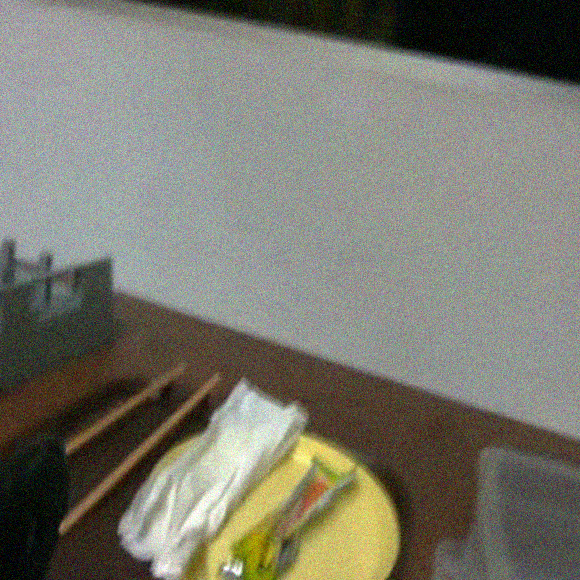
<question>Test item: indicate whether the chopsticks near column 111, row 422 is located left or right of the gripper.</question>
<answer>Relative to my fingers, the chopsticks near column 111, row 422 is on my left.</answer>
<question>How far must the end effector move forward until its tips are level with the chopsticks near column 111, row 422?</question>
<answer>The chopsticks near column 111, row 422 lies ahead of the gripper tips, along the gripper axis, by 28.7 cm.</answer>
